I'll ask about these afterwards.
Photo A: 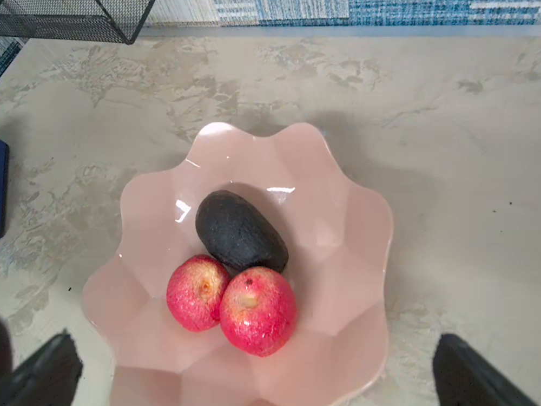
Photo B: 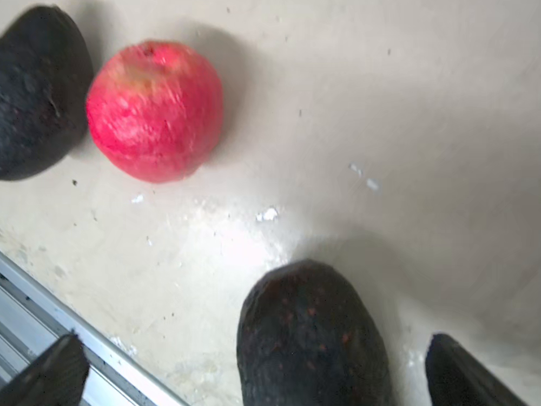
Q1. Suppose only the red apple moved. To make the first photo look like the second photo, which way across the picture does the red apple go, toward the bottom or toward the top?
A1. Toward the top.

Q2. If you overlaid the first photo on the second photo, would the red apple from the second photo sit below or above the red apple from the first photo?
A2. Above.

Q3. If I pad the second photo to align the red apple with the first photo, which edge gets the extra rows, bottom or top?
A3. Top.

